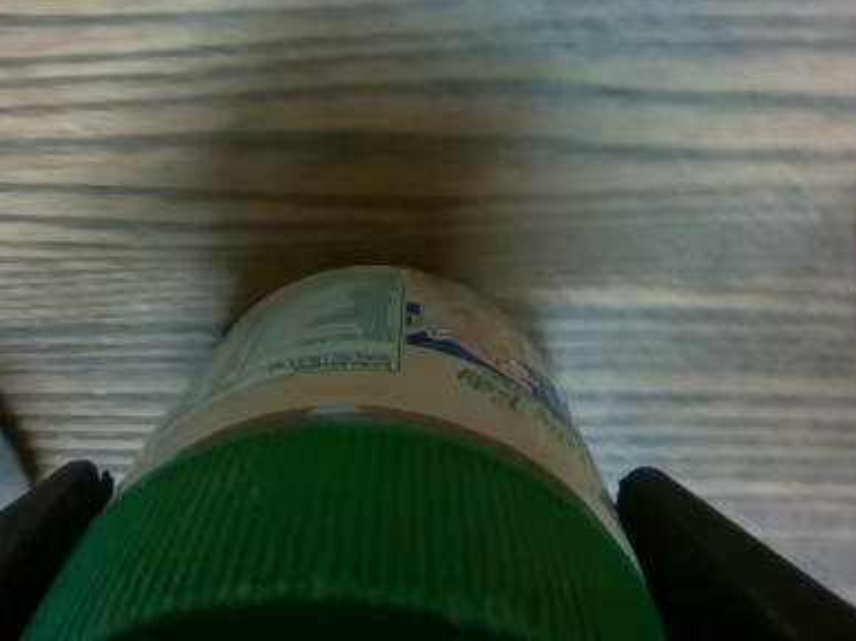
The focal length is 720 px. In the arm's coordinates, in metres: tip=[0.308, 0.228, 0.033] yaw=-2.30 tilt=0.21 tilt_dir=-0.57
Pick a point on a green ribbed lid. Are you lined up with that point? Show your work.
Green ribbed lid: pixel (324, 529)
Where the gripper would land: (390, 377)
Gap right in the picture ≈ -0.004 m
Gap up in the picture ≈ 0.019 m (as if seen from straight overhead; perspective puts the point's pixel below the landing spot)
Picture right, in the arm's axes = (cos(yaw), sin(yaw)) = (cos(-2.30), sin(-2.30)) = (-0.666, -0.746)
Picture up, in the arm's axes = (-sin(yaw), cos(yaw)) = (0.746, -0.666)
Move = gap right × picture right + gap up × picture up = -0.004 × (-0.666, -0.746) + 0.019 × (0.746, -0.666) = (0.017, -0.010) m
New position = tip + move = (0.308, 0.228) + (0.017, -0.010) = (0.325, 0.218) m
Length of the move = √(0.017² + (-0.010)²) = 0.01972 m
Lined up (within 0.02 m)? 0.01972 < 0.02, so yes
